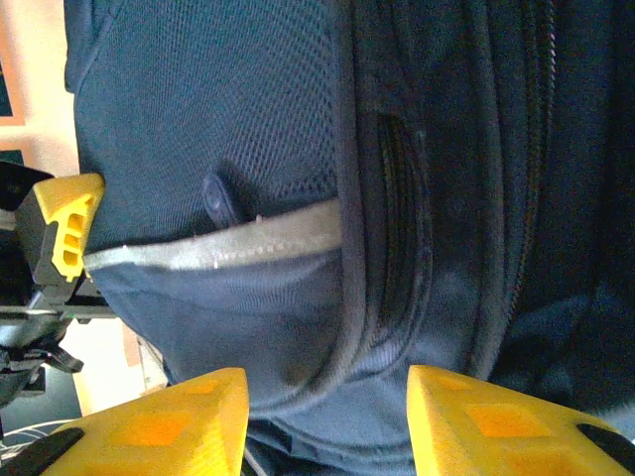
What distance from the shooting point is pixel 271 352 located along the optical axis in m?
0.12

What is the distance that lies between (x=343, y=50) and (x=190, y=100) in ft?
0.24

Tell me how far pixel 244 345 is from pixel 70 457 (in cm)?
7.5

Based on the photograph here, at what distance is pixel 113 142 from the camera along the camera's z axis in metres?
0.20

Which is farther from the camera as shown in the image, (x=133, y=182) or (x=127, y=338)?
(x=127, y=338)

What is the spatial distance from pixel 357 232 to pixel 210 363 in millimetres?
95

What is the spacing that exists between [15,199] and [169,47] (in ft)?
0.73

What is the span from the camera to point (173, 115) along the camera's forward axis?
14.7 centimetres

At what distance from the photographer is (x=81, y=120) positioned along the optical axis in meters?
0.23

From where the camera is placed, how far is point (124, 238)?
0.20 m

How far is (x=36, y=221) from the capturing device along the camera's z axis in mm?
226

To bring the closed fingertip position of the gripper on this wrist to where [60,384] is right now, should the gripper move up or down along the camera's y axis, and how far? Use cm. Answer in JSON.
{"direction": "down", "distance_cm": 20.4}

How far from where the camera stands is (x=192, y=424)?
0.215ft

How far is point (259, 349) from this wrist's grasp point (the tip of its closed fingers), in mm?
37

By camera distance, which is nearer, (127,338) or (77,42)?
(77,42)

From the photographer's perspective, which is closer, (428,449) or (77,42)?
(428,449)

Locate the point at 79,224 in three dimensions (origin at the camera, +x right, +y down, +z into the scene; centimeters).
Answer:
(-14.3, -1.1, 23.5)

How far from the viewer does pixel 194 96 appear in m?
0.13

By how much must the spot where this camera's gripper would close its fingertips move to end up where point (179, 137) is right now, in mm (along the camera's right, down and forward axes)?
(-54, -74, 53)

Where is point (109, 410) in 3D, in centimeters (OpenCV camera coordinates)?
(-3.7, 3.0, 7.0)

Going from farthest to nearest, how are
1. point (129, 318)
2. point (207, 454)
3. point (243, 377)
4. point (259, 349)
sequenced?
point (129, 318), point (259, 349), point (243, 377), point (207, 454)

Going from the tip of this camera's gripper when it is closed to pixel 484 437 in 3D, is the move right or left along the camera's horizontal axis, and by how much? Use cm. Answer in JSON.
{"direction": "right", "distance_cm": 2.4}

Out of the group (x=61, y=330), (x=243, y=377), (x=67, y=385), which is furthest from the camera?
(x=67, y=385)

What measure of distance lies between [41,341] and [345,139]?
285 millimetres

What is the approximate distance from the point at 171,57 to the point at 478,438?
148 millimetres

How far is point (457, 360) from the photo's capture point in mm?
100

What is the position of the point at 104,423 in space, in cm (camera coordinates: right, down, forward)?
(-3.6, 3.1, 6.5)
